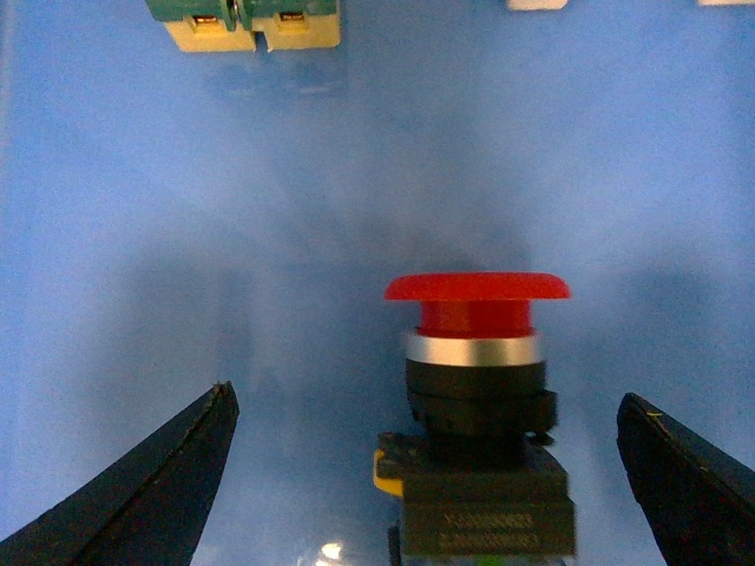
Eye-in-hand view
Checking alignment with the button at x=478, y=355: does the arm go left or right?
Right.
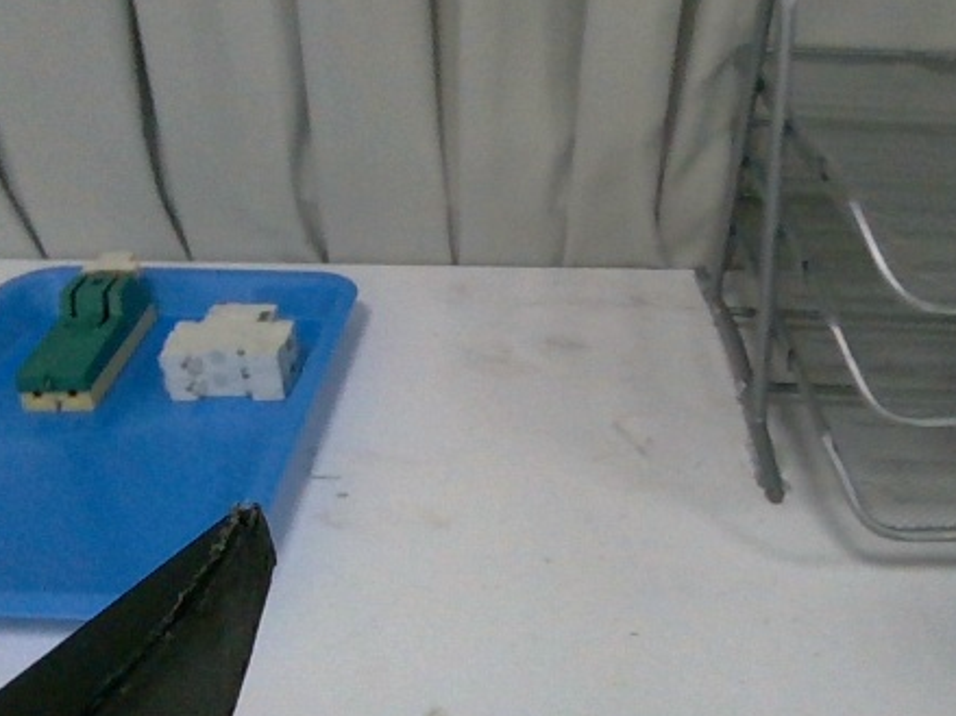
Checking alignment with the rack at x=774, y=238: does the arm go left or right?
Right.
